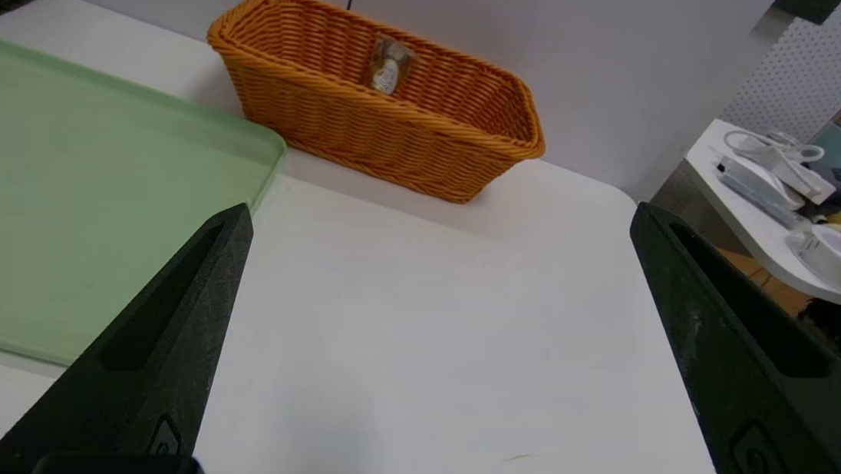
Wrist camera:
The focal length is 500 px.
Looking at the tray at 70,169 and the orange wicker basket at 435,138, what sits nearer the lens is the tray.
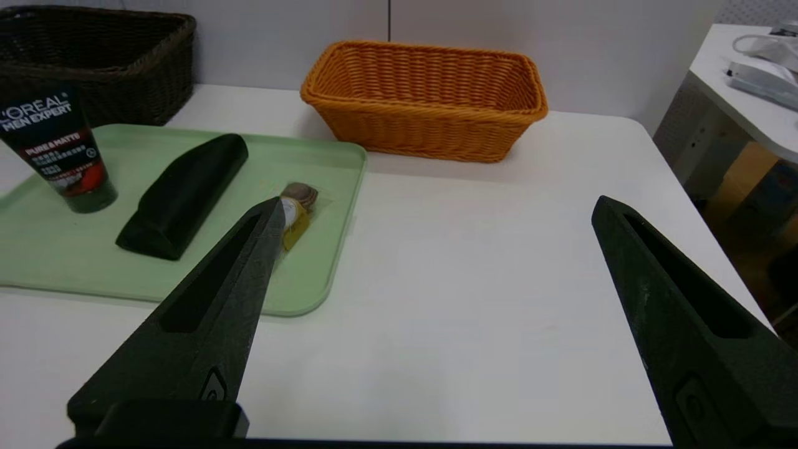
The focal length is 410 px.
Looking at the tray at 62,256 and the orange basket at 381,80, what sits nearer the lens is the tray.
